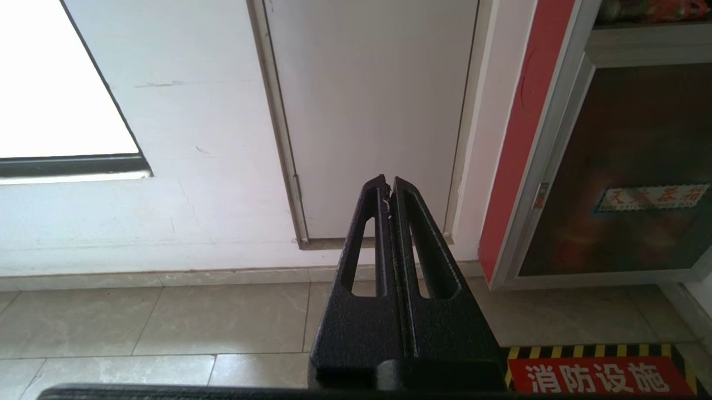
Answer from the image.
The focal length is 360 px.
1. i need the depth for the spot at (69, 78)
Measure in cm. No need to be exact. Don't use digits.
one hundred two centimetres
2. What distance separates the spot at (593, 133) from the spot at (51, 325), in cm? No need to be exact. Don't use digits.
one hundred ninety-seven centimetres
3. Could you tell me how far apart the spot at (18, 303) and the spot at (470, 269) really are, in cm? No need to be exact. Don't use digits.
one hundred eighty-seven centimetres
